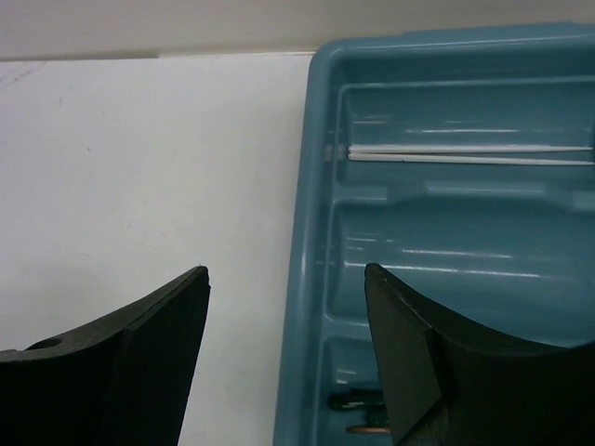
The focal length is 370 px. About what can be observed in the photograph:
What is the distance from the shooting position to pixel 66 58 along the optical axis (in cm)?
51.9

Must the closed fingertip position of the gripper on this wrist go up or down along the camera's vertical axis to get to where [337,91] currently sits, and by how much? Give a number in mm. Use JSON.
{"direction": "up", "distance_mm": 146}

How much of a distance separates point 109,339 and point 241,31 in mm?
437

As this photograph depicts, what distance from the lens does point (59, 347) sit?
0.071 metres

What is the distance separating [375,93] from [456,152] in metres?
0.101

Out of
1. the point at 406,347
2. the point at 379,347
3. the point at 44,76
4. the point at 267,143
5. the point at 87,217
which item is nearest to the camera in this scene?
the point at 406,347

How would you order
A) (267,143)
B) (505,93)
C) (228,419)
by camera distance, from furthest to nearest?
1. (267,143)
2. (228,419)
3. (505,93)

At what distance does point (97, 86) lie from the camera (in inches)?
19.64

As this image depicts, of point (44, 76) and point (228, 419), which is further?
point (44, 76)

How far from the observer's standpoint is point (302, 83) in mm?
433

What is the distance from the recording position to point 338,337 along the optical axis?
31.4 centimetres

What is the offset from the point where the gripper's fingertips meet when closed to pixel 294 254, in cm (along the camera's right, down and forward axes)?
(0.1, 0.4, 14.7)

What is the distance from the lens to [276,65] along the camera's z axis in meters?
0.446

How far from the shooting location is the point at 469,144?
1.193 feet

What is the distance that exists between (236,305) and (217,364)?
0.209 ft

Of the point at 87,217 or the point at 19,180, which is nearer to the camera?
the point at 87,217

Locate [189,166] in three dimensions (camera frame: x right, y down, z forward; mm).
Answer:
(-132, -71, 440)

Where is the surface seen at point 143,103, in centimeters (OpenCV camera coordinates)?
(-20.3, -15.9, 47.6)

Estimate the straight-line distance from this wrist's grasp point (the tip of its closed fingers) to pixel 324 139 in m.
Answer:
0.196

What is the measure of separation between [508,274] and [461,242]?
5.0 centimetres

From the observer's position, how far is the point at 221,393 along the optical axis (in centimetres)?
37.2

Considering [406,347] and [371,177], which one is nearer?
[406,347]

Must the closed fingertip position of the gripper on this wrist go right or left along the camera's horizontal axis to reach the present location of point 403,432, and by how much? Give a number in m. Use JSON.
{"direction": "right", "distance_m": 0.033}

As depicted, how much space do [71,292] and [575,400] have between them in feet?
1.649

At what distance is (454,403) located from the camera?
0.213ft

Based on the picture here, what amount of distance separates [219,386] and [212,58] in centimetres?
39.3

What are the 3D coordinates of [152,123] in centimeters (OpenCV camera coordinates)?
(-18.8, -13.1, 46.6)
